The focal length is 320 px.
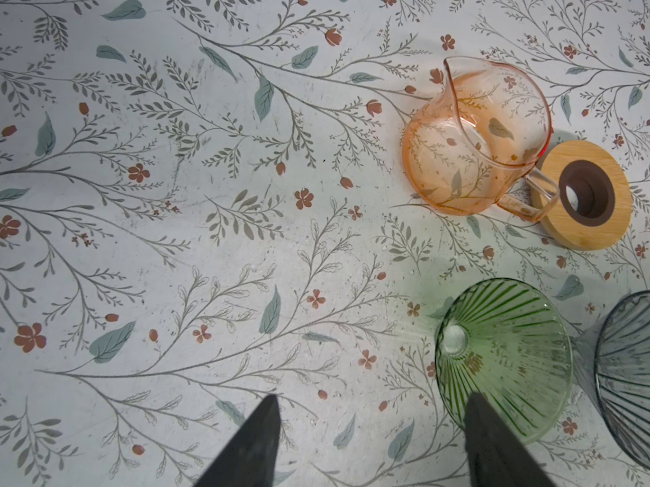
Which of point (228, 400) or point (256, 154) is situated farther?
point (256, 154)

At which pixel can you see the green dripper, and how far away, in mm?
[504, 359], 230 mm

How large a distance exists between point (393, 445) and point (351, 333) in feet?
0.290

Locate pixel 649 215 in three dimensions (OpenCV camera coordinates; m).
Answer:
(0.345, -0.028, 0.291)

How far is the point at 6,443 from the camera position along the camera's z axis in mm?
247

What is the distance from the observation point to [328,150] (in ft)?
0.931

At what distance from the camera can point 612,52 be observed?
31.5 cm

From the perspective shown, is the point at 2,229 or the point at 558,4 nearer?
the point at 2,229

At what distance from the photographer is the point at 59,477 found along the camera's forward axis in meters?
0.246

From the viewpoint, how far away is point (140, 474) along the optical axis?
0.810ft

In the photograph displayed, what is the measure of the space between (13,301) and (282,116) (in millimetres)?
229

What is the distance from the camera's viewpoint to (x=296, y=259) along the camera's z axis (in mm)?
270

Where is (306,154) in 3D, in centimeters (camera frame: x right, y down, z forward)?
(-1.4, -7.3, 28.2)

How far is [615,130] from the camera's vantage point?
302mm

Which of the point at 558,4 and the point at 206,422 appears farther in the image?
the point at 558,4

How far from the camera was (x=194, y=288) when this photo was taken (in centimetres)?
26.4

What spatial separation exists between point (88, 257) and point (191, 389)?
0.388ft

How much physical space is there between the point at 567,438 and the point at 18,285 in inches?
17.65
